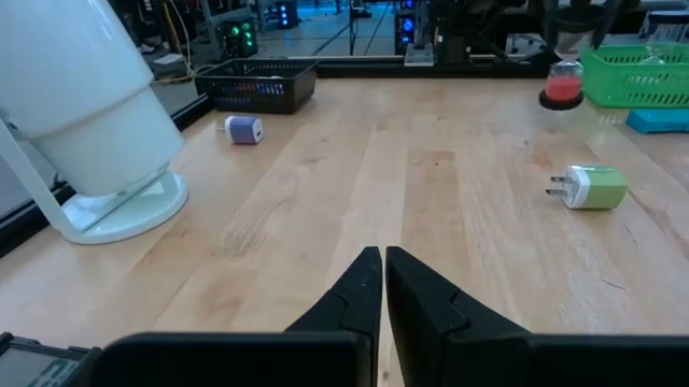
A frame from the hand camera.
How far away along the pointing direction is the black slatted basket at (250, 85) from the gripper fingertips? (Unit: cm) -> 40.0
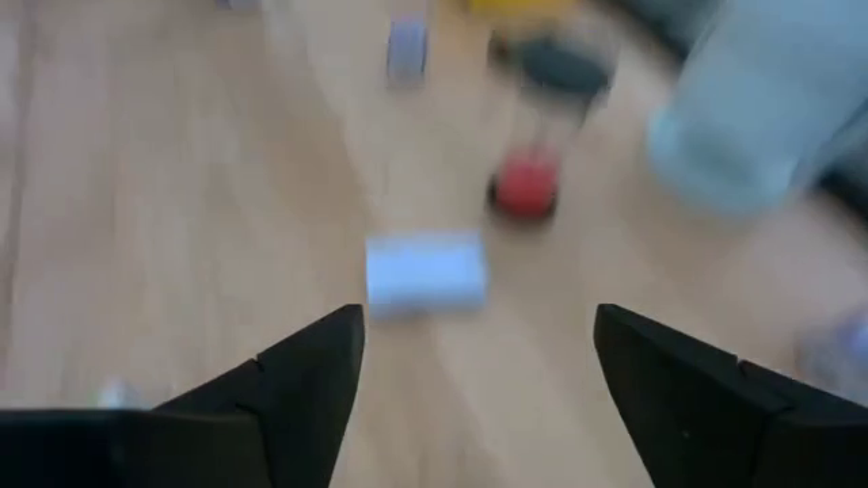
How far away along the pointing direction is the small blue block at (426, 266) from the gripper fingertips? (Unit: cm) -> 11.8
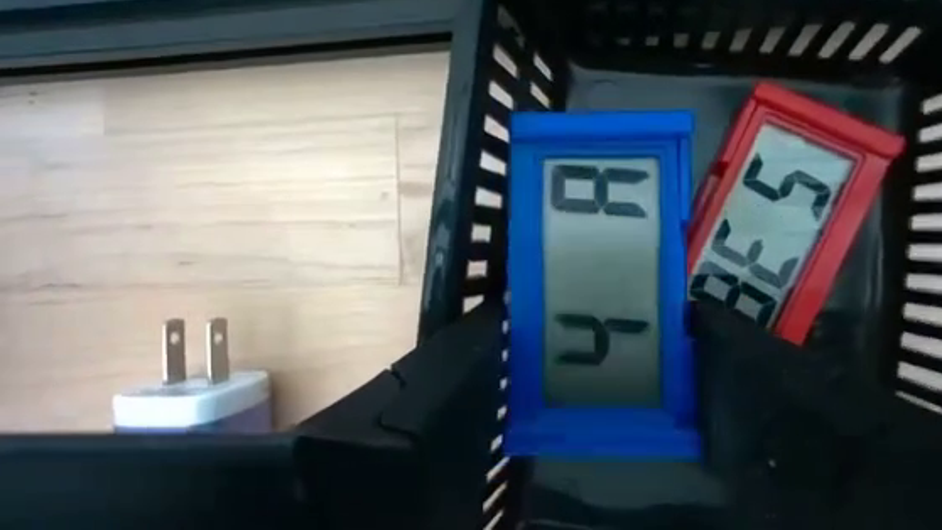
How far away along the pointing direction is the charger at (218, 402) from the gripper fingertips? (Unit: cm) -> 1.3
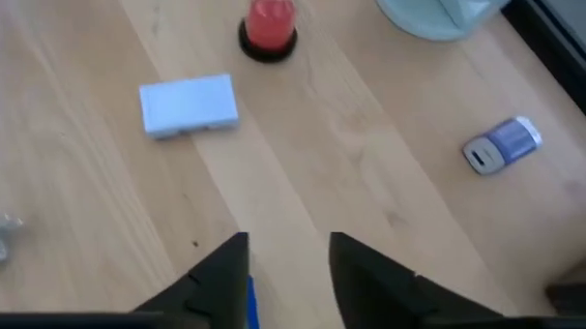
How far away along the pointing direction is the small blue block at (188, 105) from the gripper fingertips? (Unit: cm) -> 13.5
